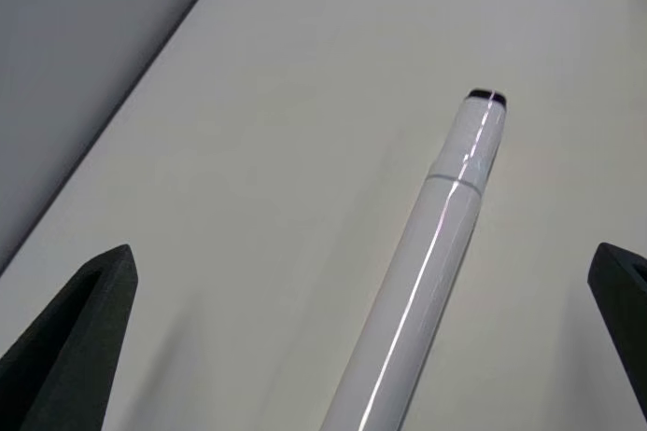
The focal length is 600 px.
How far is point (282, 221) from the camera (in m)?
0.182
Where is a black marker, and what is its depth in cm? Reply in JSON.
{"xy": [400, 338], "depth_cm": 15.6}
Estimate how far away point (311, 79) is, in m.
0.211
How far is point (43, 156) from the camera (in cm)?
18.9
